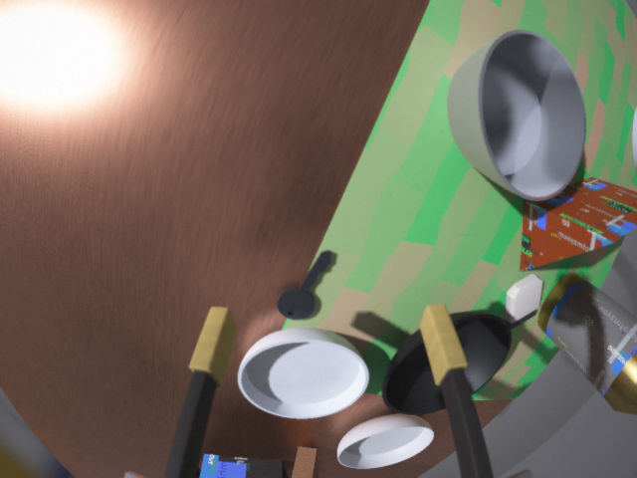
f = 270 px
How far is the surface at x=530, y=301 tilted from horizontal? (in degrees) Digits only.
0

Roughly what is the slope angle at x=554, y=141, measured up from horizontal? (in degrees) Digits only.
80

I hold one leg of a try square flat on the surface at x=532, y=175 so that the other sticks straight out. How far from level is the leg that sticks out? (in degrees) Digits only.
11

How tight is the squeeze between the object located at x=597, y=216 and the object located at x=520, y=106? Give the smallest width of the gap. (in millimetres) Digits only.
18

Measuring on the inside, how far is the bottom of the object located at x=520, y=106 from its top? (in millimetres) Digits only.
35

